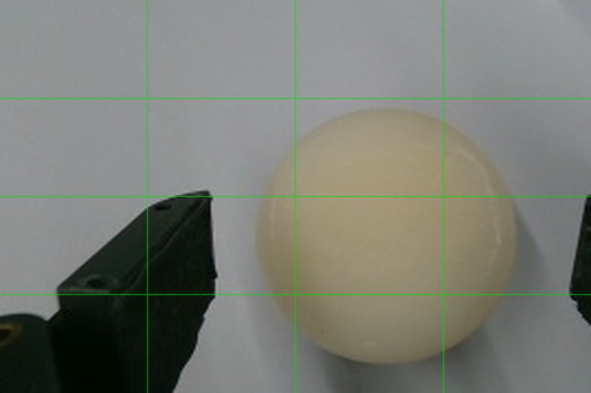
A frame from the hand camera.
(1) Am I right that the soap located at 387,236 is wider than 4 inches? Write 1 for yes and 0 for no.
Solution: 0
